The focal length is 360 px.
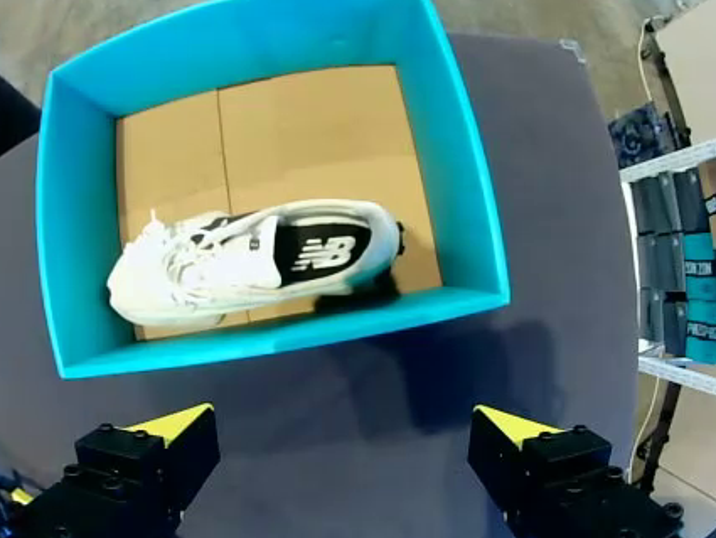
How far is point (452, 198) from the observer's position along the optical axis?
0.30m

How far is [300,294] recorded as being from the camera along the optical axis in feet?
0.91

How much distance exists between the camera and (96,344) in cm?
27.0

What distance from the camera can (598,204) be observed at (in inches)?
15.74

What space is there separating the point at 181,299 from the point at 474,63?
0.44 meters

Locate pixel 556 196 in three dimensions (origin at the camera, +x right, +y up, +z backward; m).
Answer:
(0.253, 0.094, -0.394)

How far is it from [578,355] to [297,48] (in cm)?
50.0

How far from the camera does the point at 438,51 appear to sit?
0.811 ft

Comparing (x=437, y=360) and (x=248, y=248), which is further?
(x=437, y=360)

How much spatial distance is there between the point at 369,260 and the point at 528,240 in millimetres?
234

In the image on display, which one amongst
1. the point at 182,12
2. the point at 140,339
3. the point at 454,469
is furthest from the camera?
the point at 454,469

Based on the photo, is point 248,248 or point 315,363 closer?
point 248,248

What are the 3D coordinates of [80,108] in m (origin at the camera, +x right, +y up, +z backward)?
(-0.298, 0.179, -0.267)

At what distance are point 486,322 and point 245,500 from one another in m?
0.36

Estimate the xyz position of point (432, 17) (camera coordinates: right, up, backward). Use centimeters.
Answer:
(6.4, 21.3, -24.1)

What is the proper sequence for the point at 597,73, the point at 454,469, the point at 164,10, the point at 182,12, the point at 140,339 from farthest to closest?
the point at 597,73 > the point at 164,10 > the point at 454,469 > the point at 140,339 > the point at 182,12

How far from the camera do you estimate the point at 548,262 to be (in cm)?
39.1

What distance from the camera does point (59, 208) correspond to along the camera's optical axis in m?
0.24

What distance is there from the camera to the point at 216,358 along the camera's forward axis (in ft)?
0.74

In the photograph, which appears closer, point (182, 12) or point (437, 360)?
point (182, 12)

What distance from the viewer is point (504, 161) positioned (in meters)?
0.39

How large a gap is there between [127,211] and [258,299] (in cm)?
22.8

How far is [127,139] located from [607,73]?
6.573ft
